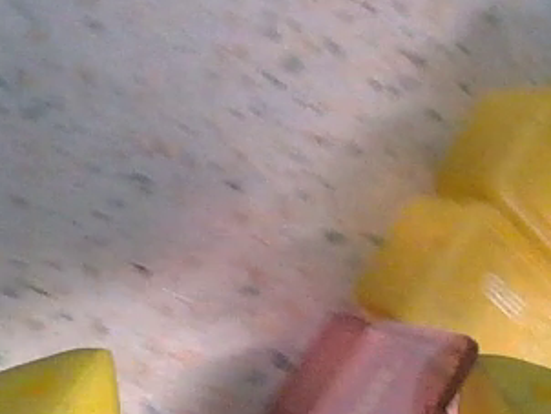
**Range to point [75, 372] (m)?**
about 0.084 m

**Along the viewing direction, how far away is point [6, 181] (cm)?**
about 11.9 cm

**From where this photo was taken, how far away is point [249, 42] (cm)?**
about 13.2 cm

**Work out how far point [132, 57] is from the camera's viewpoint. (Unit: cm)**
about 12.4 cm

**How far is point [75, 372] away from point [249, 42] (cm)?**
about 7.1 cm

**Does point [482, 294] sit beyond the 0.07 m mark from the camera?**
yes

